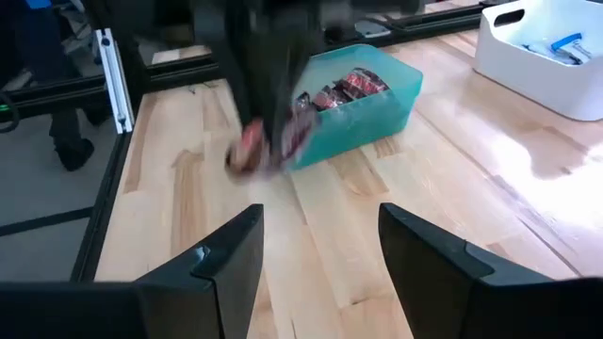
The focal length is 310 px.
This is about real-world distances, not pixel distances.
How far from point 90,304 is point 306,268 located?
223 millimetres

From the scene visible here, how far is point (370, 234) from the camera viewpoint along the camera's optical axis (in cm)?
26.5

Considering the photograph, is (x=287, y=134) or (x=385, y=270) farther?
(x=385, y=270)

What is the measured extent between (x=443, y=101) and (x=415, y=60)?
0.433ft

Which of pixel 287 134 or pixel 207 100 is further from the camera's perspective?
pixel 207 100

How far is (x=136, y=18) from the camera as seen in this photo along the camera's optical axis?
7.38 inches

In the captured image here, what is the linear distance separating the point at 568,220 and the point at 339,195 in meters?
0.194

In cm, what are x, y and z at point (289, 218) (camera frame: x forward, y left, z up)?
(28.6, 1.0, -4.7)

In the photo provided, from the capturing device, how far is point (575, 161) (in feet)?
1.005

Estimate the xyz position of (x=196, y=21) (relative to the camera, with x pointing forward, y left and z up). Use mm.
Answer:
(180, 61, 86)

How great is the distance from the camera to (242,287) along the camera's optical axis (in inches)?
3.05

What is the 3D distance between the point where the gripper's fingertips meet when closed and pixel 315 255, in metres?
0.155

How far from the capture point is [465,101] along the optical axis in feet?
1.331

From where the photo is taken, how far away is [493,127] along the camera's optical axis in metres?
0.359

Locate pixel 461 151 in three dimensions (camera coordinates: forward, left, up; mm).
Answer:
(334, -176, 18)

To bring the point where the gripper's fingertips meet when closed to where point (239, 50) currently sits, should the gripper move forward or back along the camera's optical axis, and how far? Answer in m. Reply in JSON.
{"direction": "forward", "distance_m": 0.074}

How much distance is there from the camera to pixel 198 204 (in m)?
0.309

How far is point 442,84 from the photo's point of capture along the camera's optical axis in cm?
44.3

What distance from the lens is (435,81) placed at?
45.1 centimetres

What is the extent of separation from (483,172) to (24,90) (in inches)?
27.17

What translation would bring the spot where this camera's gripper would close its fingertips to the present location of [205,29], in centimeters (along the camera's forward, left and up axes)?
(6.9, 6.5, 9.9)

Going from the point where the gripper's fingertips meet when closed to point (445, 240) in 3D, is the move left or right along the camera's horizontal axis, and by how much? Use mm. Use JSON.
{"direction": "right", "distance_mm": 26}

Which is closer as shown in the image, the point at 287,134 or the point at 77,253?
the point at 287,134

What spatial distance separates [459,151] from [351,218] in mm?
153

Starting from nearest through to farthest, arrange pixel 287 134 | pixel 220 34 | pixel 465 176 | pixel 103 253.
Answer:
pixel 220 34
pixel 287 134
pixel 103 253
pixel 465 176

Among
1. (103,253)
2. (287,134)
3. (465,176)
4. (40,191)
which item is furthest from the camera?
(40,191)

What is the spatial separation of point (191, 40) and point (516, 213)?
0.298 metres
